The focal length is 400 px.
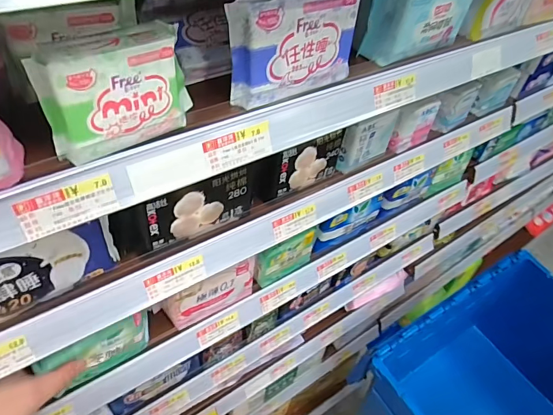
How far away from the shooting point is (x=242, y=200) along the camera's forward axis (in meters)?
0.430

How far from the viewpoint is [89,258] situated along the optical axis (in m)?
0.351

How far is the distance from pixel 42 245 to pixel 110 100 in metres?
0.135

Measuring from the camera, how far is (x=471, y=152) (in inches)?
31.16

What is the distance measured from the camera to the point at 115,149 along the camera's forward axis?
280 millimetres

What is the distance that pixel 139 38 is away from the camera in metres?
0.256

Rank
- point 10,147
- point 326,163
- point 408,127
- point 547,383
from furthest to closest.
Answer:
1. point 547,383
2. point 408,127
3. point 326,163
4. point 10,147

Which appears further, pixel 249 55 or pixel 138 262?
pixel 138 262

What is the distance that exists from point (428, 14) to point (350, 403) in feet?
5.363

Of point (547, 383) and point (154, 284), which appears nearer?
point (154, 284)

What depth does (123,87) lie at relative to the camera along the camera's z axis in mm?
255

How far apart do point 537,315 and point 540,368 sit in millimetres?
251

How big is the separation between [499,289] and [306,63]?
134.4cm

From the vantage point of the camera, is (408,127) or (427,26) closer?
(427,26)

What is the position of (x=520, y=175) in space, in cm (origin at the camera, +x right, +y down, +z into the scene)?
(67.5, -8.9, 112.6)

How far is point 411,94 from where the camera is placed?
17.30 inches

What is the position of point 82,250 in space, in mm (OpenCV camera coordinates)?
(-164, 36, 339)

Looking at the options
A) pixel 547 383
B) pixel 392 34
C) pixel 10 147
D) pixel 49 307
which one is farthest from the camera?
pixel 547 383

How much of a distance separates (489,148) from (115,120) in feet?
2.526

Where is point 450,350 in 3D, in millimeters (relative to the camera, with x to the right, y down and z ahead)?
(634, 520, 1503)

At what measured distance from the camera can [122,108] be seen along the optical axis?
0.864 ft

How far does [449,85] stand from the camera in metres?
0.493

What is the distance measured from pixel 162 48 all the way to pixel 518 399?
63.46 inches
